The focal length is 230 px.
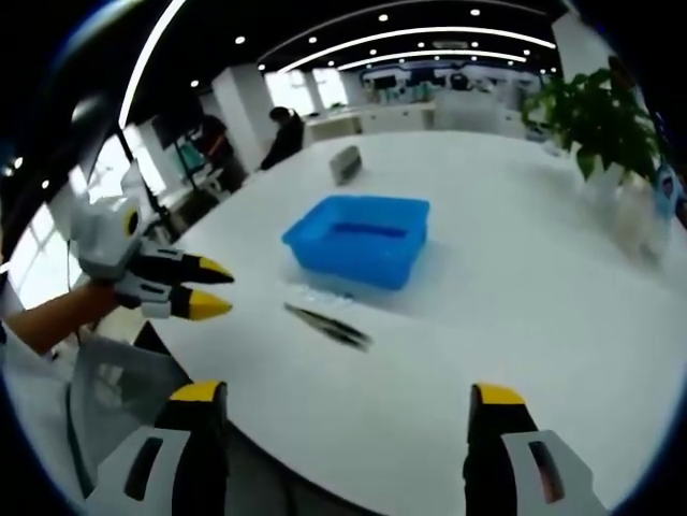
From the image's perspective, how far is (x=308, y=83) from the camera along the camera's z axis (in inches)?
152.37

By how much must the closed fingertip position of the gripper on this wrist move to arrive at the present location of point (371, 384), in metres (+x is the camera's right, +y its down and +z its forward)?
(0.019, 0.038, 0.061)

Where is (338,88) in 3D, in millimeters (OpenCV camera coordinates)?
(-199, -4757, 4466)

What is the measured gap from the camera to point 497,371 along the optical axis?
15.7cm

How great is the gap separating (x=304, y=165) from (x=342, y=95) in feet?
18.779

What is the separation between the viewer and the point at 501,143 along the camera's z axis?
0.585 m

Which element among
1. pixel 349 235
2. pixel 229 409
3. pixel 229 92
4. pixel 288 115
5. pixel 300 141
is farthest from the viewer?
pixel 229 92

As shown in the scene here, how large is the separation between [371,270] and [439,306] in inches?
3.32

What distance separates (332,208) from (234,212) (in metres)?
0.421

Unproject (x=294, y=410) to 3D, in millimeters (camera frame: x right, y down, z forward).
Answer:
(-48, 129, 182)

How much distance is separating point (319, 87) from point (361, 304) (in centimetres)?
596.9

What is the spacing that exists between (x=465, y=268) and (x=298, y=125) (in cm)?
195.2

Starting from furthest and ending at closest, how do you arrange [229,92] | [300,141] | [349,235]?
[229,92] → [300,141] → [349,235]

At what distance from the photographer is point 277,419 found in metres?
0.177

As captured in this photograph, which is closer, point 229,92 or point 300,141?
point 300,141

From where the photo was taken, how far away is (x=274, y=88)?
3.316 meters

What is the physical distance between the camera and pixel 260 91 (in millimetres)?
2567

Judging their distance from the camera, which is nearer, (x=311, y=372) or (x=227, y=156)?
(x=311, y=372)

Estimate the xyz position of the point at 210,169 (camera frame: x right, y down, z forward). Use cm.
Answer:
(-134.5, -102.6, 179.9)

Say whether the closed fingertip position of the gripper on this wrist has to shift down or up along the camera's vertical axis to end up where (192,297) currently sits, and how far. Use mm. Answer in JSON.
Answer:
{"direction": "up", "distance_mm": 38}

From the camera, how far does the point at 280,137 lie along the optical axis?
158.6 cm

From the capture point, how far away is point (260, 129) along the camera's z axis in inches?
111.42

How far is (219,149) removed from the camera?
1.767 metres

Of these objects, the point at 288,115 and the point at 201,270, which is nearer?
the point at 201,270

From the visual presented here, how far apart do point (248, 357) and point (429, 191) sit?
0.415m

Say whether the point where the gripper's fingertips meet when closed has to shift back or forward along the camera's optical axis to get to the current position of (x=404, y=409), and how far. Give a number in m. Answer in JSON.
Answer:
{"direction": "forward", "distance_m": 0.037}

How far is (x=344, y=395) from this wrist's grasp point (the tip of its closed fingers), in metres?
0.077
